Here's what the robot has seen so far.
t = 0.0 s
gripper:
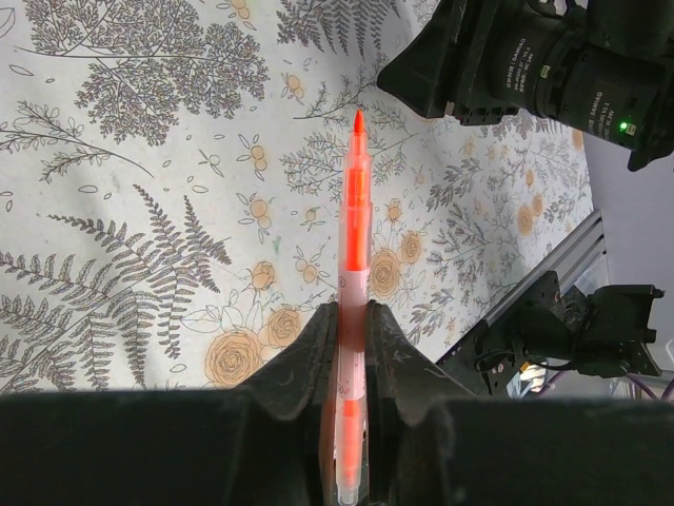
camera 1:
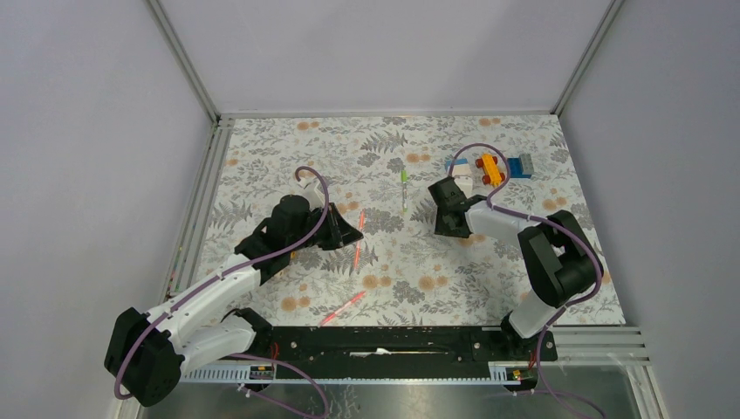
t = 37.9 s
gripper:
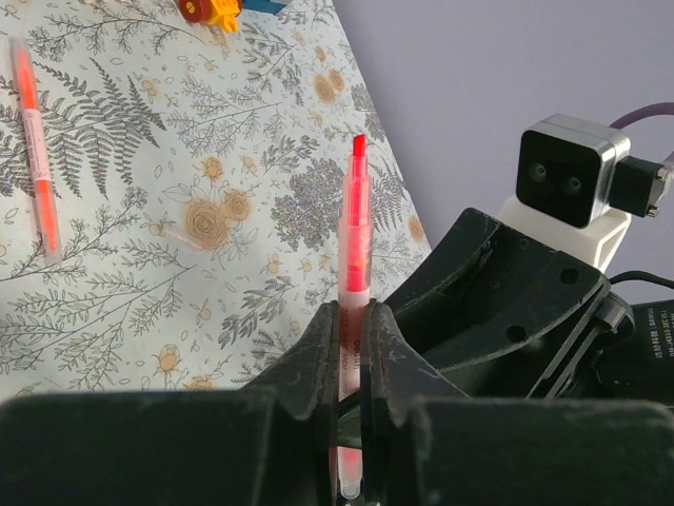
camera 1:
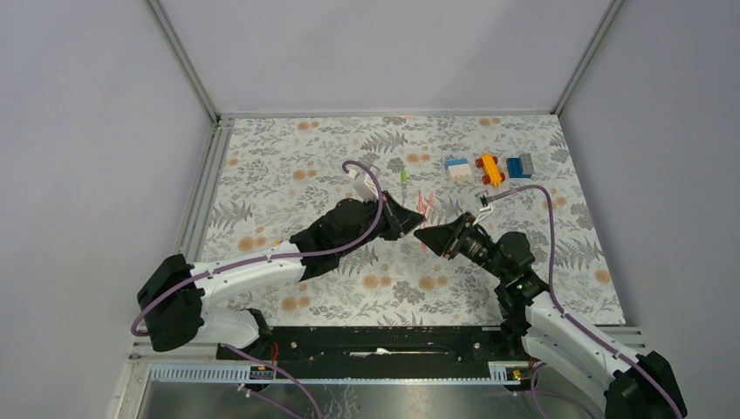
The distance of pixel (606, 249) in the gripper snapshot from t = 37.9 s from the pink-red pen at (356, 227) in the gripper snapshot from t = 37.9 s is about 14 cm.
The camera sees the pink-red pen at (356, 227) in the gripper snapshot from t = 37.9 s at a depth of 13 cm.
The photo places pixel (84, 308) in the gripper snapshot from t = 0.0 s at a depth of 24 cm.
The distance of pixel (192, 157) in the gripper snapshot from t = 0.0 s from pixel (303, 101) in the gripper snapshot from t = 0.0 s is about 10 cm.
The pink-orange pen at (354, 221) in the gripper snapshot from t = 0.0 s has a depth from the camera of 13 cm.
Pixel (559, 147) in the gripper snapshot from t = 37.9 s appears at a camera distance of 19 cm.
